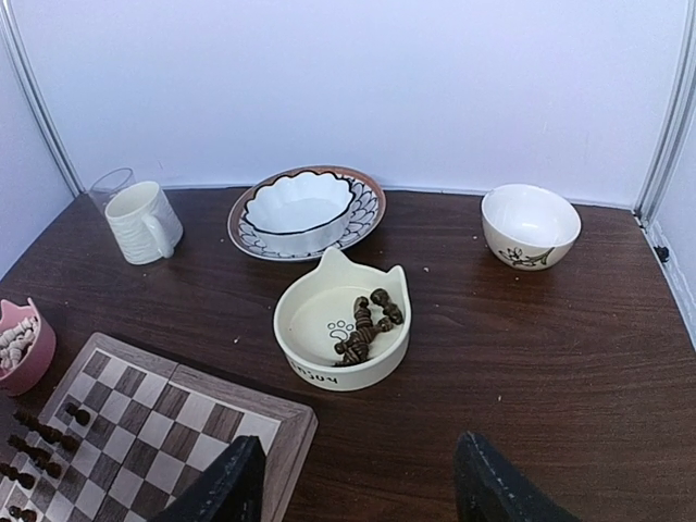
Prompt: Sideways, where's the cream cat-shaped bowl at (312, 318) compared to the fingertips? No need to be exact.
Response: left by 4 cm

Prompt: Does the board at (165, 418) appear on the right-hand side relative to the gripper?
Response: no

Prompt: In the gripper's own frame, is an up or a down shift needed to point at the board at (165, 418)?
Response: down

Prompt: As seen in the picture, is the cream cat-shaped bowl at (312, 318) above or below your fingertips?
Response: above

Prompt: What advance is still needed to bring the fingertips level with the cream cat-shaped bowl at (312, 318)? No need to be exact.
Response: approx. 25 cm

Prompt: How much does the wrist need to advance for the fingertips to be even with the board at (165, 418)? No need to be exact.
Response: approx. 13 cm

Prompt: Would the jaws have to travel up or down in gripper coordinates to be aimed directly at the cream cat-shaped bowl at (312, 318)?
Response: down

